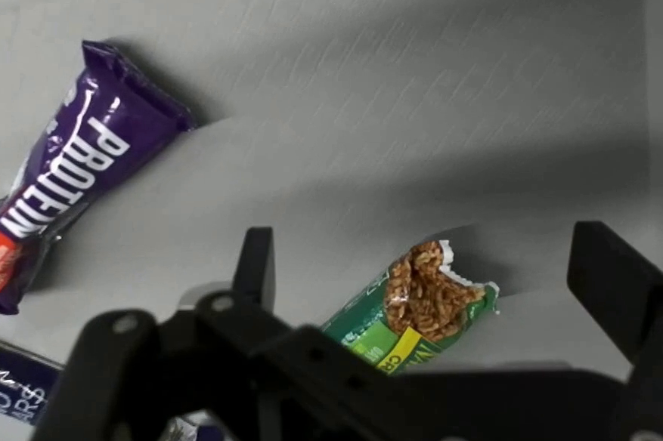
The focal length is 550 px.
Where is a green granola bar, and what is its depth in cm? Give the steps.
Pixel: (364, 329)
Edges: (383, 272), (443, 351)
Size in pixels = sqrt((443 - 383)**2 + (351 - 272)**2) = 99 px
Real size ~ 4.3 cm
Depth = focal length * real size / size in pixels = 550 * 4.3 / 99 = 23.9 cm
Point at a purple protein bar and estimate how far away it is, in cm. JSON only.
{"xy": [64, 172], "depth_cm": 20.5}
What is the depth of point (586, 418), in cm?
8.3
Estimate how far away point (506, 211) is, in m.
0.23
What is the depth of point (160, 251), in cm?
25.1
